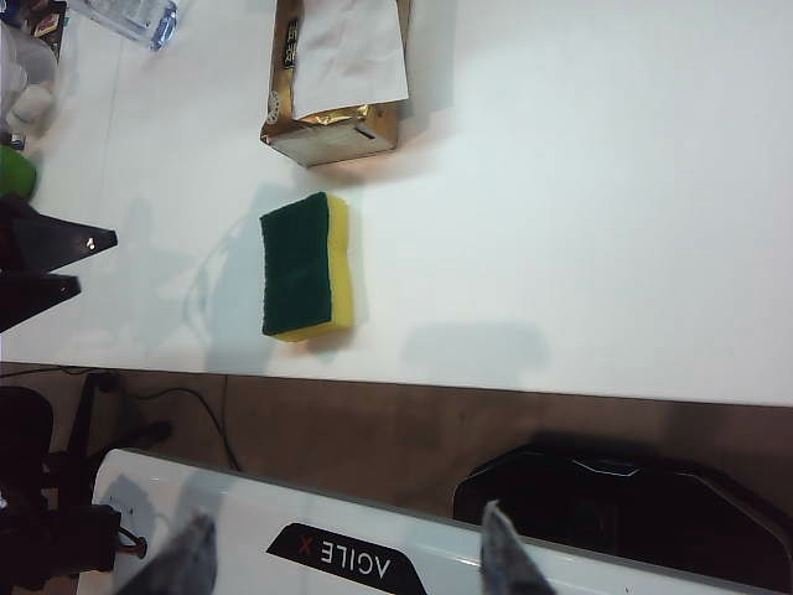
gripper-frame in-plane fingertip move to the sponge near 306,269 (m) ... left: 0.071, then down: 0.123
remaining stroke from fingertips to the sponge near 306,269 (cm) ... 30.9
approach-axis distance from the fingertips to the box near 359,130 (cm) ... 34.5
